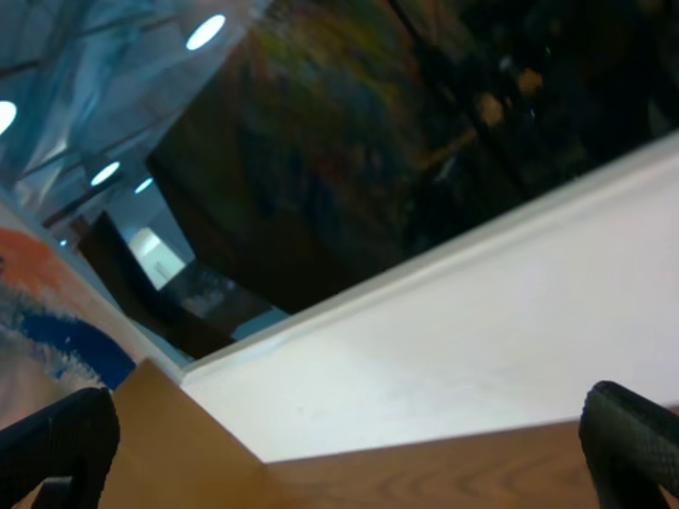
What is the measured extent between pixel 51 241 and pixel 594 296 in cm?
125.2

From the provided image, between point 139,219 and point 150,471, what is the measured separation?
64.7 cm

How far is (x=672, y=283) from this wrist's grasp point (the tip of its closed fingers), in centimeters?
65.0

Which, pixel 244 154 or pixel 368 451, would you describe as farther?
pixel 244 154

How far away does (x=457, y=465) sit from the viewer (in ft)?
2.901

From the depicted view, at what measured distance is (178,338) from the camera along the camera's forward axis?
4.047ft

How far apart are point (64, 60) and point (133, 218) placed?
478 millimetres

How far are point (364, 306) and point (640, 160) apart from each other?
465 mm

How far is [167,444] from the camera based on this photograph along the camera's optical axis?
47.48 inches

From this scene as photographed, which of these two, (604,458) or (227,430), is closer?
(604,458)

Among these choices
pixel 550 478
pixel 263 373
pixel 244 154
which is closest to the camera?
pixel 550 478

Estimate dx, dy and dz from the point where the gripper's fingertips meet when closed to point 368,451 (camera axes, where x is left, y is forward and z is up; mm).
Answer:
(-71, 1000, -436)

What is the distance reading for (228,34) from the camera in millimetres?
1273

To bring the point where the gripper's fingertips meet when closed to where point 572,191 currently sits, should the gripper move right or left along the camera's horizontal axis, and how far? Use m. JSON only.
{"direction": "right", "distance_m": 0.302}

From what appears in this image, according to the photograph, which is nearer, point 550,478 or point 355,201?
point 550,478

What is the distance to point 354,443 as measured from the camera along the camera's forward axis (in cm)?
111.0

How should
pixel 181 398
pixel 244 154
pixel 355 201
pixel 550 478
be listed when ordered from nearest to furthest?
1. pixel 550 478
2. pixel 181 398
3. pixel 244 154
4. pixel 355 201

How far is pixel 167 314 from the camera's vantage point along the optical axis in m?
1.188

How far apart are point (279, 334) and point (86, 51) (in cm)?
86.3

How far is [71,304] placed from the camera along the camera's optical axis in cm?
117.9

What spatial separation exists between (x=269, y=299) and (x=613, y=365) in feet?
2.127

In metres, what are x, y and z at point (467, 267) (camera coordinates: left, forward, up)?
(-0.191, 0.689, -0.020)

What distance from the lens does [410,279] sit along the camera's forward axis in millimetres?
749

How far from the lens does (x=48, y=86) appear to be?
1128 millimetres

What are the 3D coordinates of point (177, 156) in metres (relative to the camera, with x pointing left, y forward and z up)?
(0.546, 1.537, 0.332)

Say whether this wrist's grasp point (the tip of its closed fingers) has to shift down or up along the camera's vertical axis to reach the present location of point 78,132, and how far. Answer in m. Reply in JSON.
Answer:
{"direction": "up", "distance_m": 0.347}

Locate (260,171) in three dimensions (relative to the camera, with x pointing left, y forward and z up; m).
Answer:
(0.301, 1.756, 0.317)
